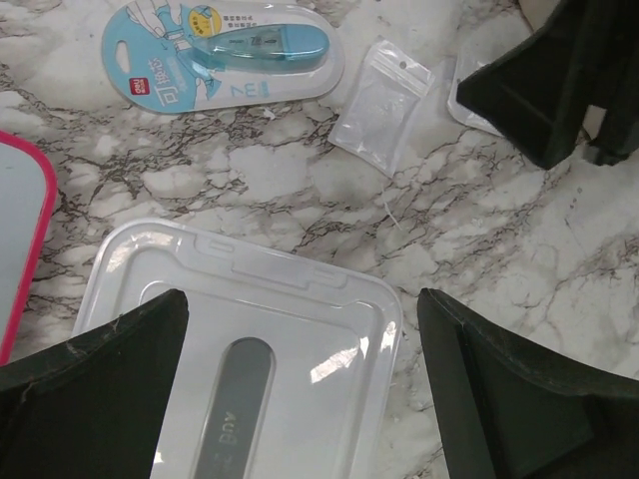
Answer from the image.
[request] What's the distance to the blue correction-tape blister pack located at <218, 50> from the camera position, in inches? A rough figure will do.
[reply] Roughly 12 in.
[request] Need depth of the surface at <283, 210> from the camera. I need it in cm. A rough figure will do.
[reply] Roughly 32 cm.
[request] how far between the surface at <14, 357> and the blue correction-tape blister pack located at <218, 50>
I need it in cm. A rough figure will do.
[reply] Roughly 24 cm.
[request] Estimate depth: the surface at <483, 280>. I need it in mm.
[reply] Roughly 362 mm.
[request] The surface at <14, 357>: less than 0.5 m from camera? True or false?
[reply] True.
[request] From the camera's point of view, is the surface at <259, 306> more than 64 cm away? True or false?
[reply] False.
